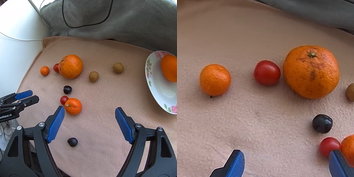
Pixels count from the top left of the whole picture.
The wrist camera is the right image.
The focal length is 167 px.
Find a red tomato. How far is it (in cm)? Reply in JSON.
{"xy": [266, 73], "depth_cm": 19.0}
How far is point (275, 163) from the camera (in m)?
0.17
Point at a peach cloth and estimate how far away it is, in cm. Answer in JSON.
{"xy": [182, 135], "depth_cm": 14.9}
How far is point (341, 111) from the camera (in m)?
0.23
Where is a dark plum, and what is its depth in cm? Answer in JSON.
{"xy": [321, 122], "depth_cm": 19.0}
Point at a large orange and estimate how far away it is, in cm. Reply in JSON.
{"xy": [311, 72], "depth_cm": 18.0}
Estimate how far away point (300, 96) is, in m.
0.21
